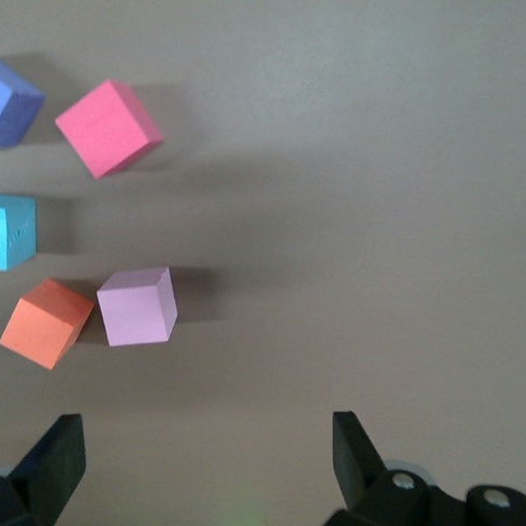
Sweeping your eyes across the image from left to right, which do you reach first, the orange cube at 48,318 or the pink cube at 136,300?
The orange cube.
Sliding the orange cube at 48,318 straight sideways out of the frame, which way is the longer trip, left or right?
Right.
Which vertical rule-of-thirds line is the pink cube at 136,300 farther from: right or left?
Right.
